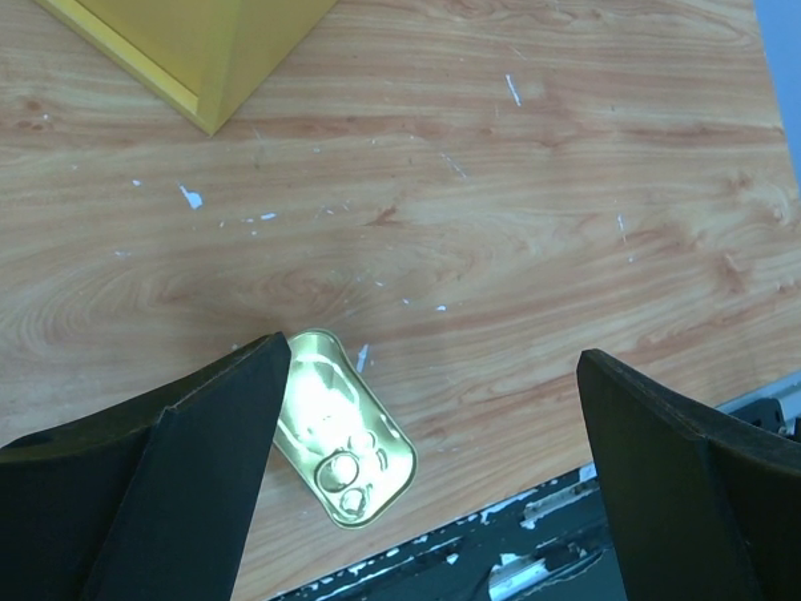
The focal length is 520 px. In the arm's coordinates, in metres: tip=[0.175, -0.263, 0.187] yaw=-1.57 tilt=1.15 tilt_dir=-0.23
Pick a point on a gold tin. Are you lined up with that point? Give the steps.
Gold tin: pixel (338, 436)
Going straight down, the gripper lands at: (314, 375)
Error right in the image ≈ 0.015 m
Error up in the image ≈ -0.030 m
Image right, in the arm's axes = (cos(yaw), sin(yaw)) = (cos(-1.57), sin(-1.57)) = (0.001, -1.000)
Image up, in the arm's axes = (-sin(yaw), cos(yaw)) = (1.000, 0.001)
Move = error right × image right + error up × image up = 0.015 × (0.001, -1.000) + (-0.030) × (1.000, 0.001) = (-0.030, -0.015) m
Goal = tip + move = (0.175, -0.263) + (-0.030, -0.015) = (0.145, -0.278) m
Length of the move = √((-0.030)² + (-0.015)²) = 0.034 m
Lined up (within 0.02 m)? 0.034 ≥ 0.02, so no
